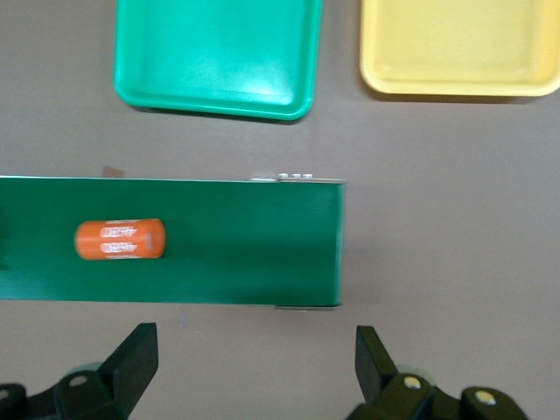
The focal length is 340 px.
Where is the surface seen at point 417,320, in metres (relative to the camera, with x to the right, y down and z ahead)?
(0.196, 0.158, 0.487)

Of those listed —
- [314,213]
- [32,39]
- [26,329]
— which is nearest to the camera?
[314,213]

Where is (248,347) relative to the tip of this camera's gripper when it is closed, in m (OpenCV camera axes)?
(-0.037, 0.138, 0.325)

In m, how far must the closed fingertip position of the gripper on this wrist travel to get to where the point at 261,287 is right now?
0.246

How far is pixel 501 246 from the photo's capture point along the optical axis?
1.561ft

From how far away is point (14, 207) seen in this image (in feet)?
1.292

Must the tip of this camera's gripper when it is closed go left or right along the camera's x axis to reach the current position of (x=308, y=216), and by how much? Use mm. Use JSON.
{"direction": "right", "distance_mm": 42}

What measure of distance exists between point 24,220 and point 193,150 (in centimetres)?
21.6

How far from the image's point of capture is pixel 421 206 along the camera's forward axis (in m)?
0.469

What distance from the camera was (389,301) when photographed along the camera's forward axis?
483 millimetres

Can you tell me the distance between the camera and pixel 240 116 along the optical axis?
1.491 feet

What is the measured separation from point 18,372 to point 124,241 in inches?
12.57

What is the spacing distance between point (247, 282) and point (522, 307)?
0.402m

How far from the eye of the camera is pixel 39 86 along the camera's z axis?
0.448 metres

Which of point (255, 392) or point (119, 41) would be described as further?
point (255, 392)

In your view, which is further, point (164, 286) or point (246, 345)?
point (246, 345)

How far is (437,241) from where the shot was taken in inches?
18.69

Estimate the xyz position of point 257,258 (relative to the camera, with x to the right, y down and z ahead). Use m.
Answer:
(-0.029, 0.056, 0.404)

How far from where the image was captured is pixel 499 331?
489mm

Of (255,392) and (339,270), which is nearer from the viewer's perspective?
(339,270)

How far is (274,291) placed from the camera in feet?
1.339

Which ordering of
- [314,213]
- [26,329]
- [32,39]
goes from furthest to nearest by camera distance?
[26,329]
[32,39]
[314,213]

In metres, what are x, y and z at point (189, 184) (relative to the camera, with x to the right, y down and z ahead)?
(-0.108, -0.032, 0.394)

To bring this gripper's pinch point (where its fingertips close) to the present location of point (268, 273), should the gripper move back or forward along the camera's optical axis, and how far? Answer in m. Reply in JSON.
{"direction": "forward", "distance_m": 0.242}

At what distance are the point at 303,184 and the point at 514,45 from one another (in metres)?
0.345

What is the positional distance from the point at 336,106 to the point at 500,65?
225mm

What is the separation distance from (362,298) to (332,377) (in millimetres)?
127
